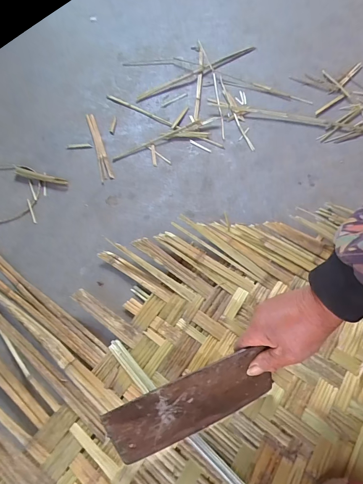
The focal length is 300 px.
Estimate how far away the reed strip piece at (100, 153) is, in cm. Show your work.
Opposite edges: (91, 114), (108, 179)
Physical span: about 16.2 cm
Apparent span = sqrt((108 - 91)^2 + (179 - 114)^2) = 67 px
Distance = focal length * physical span / apparent span = 300 * 16.2 / 67 = 72.5 cm
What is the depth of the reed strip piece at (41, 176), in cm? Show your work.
Opposite edges: (14, 170), (68, 185)
Physical span: about 12.3 cm
Apparent span = sqrt((68 - 14)^2 + (185 - 170)^2) = 56 px
Distance = focal length * physical span / apparent span = 300 * 12.3 / 56 = 65.9 cm
